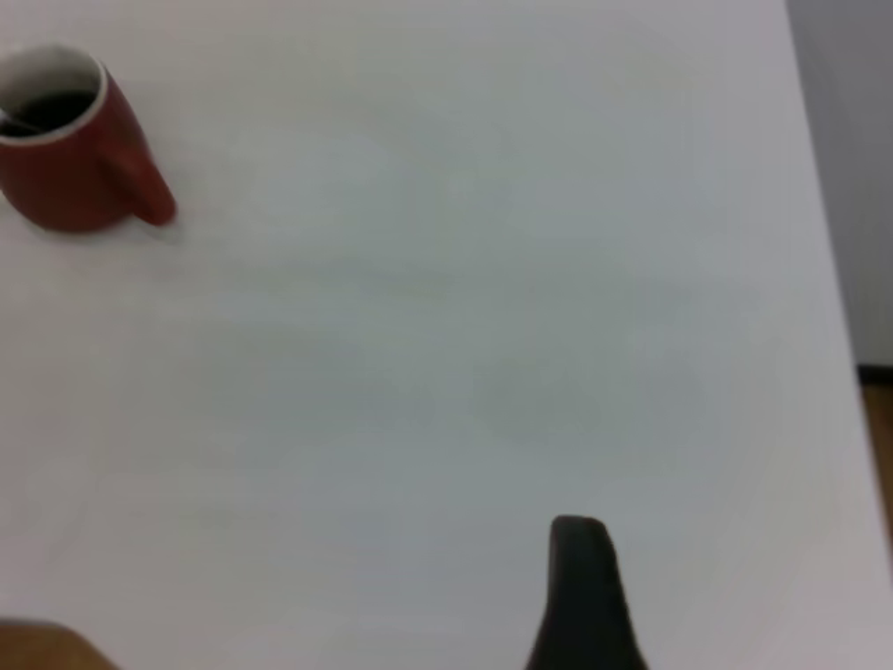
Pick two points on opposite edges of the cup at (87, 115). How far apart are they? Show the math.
Physical size ≈ 11.2 cm
Edges: (87, 53), (87, 232)
Size in the image = 232 − 53 = 179 px
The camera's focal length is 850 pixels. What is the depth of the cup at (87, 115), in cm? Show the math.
Distance = focal length × physical size / size in the image = 850 × 11.2 / 179 = 53.2 cm
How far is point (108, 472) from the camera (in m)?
0.496
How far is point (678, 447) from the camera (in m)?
0.514
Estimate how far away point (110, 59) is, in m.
0.634
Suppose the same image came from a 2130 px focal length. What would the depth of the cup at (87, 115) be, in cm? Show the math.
Distance = focal length × physical size / size in the image = 2130 × 11.2 / 179 = 133.3 cm
